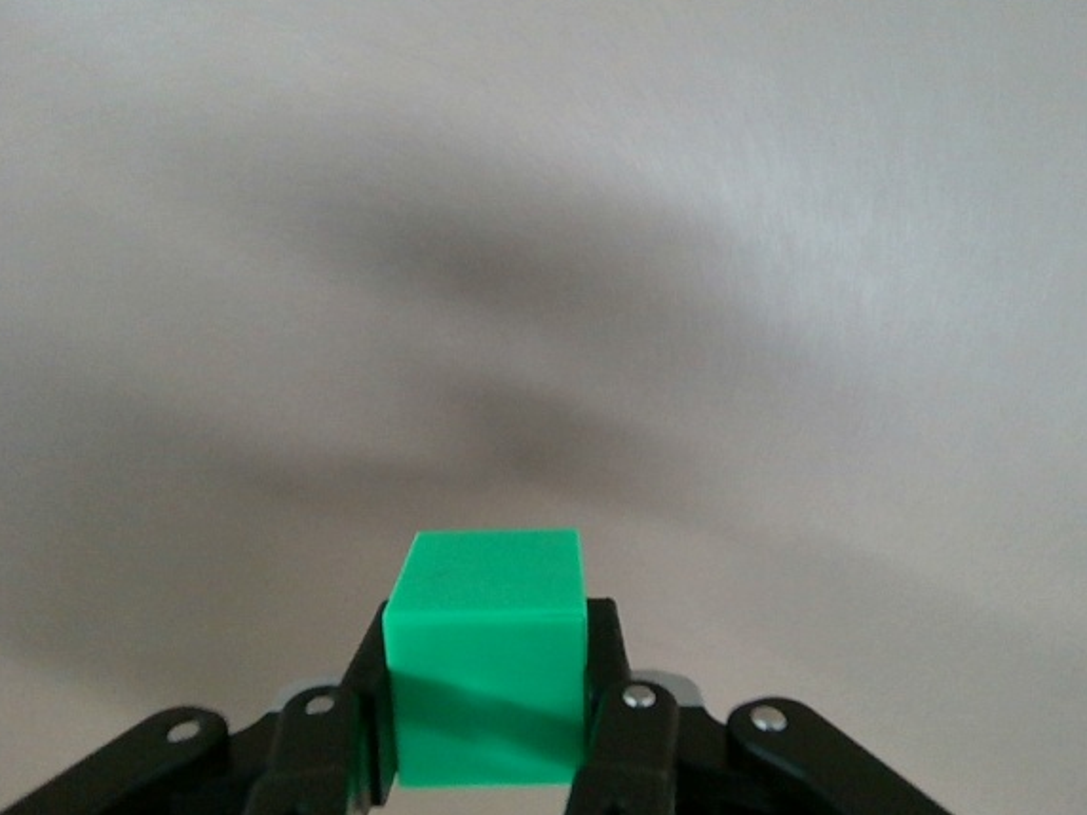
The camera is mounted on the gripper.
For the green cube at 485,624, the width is 3 centimetres.
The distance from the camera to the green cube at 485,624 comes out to 12 centimetres.
